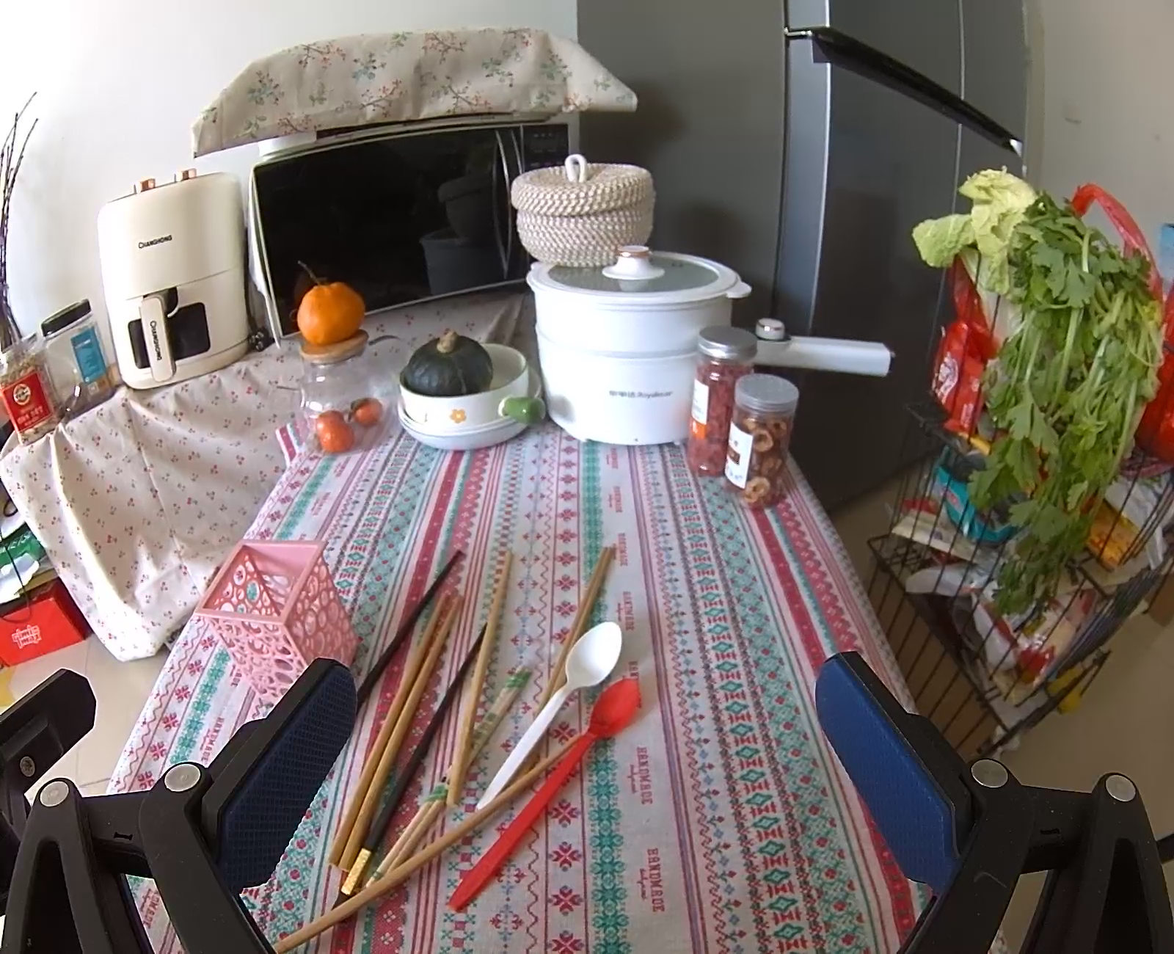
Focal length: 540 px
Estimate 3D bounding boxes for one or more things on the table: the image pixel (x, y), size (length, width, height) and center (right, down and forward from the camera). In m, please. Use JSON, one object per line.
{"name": "white plastic spoon", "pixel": [596, 653], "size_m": [0.154, 0.032, 0.016], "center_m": [-0.026, 0.151, 0.334]}

